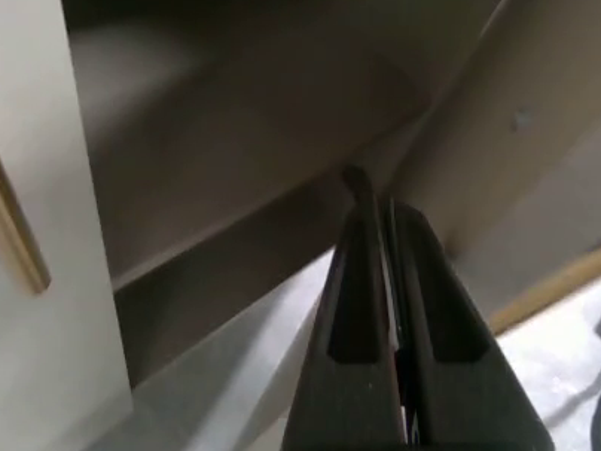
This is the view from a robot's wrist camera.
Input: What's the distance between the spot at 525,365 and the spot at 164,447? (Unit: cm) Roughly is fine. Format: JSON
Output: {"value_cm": 64}
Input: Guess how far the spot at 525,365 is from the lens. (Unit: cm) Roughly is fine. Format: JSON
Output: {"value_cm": 87}
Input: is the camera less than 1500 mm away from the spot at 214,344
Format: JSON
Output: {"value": true}
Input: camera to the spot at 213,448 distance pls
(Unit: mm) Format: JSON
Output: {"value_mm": 676}
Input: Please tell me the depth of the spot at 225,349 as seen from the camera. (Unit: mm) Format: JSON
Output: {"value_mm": 756}
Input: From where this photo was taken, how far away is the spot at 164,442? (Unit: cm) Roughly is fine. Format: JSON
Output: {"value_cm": 67}
